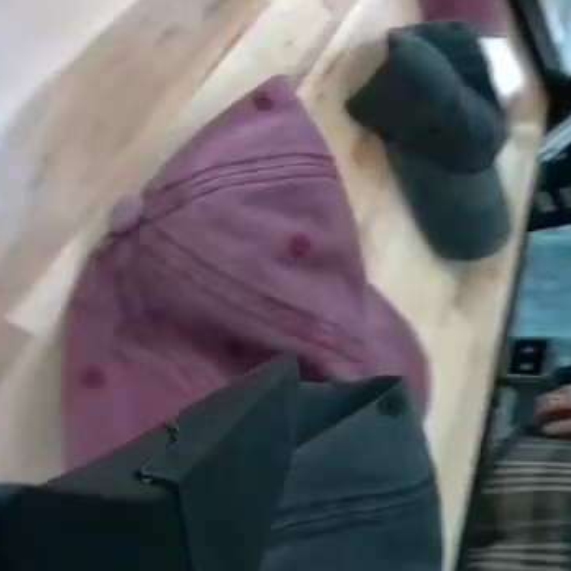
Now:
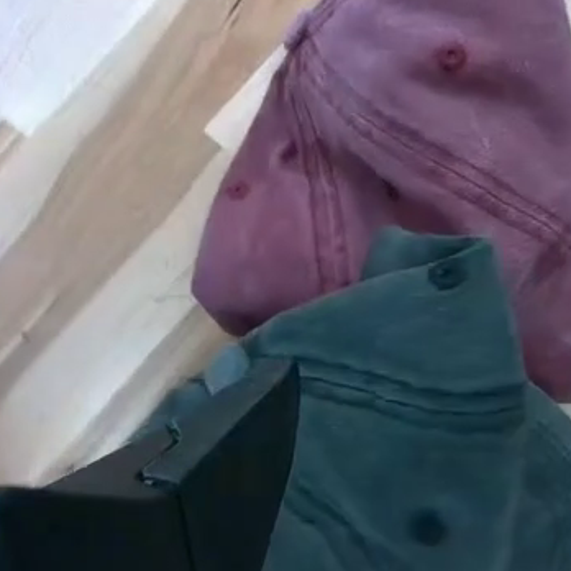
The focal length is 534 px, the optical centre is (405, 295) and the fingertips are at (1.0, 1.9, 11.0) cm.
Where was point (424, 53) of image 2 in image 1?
[281, 242]
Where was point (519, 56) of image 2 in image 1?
[342, 242]
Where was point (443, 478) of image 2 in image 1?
[411, 553]
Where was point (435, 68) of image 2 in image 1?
[290, 253]
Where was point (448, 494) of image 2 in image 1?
[415, 563]
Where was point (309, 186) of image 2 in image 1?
[167, 359]
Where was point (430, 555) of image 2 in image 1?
out of view
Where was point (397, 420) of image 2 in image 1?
[376, 525]
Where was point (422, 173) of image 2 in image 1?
[293, 333]
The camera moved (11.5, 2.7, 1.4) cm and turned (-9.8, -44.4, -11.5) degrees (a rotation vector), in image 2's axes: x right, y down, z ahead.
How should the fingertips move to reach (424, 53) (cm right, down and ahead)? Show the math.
Match in image 1: (281, 242)
Lens distortion: small
With the camera's turn undone = (281, 242) rotated by (9.8, 44.4, 11.5) degrees = (761, 147)
Parallax in x = 761 - 424 = 337 px
Pixels from centre = 761 - 405 = 356 px
Depth = (focal length · move right - pixels from centre · move ahead) / parallax = (534 · 11.5 - 356 · 1.4) / 337 = (6141 - 498.4) / 337 = 5642.6 / 337 = 16.7 cm
Right of the camera = (x - centre x) · depth / focal length = (424 - 405) · 16.7 / 534 = 0.6 cm
Down from the camera = (y - centre y) · depth / focal length = (53 - 295) · 16.7 / 534 = -7.6 cm
From the fingertips = (right, down, depth) - fingertips = (0.6, -7.6, 16.7) - (1.0, 1.9, 11.0) = (-0.4, -9.5, 5.7) cm
Between the fingers? no
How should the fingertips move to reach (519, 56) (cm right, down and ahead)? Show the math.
Match in image 1: (342, 242)
Lens distortion: small
With the camera's turn undone = (342, 242) rotated by (9.8, 44.4, 11.5) degrees = (853, 152)
Parallax in x = 853 - 519 = 334 px
Pixels from centre = 853 - 405 = 448 px
Depth = (focal length · move right - pixels from centre · move ahead) / parallax = (534 · 11.5 - 448 · 1.4) / 334 = (6141 - 627.2) / 334 = 5513.8 / 334 = 16.5 cm
Right of the camera = (x - centre x) · depth / focal length = (519 - 405) · 16.5 / 534 = 3.5 cm
Down from the camera = (y - centre y) · depth / focal length = (56 - 295) · 16.5 / 534 = -7.4 cm
From the fingertips = (right, down, depth) - fingertips = (3.5, -7.4, 16.5) - (1.0, 1.9, 11.0) = (2.5, -9.3, 5.5) cm
Between the fingers? no
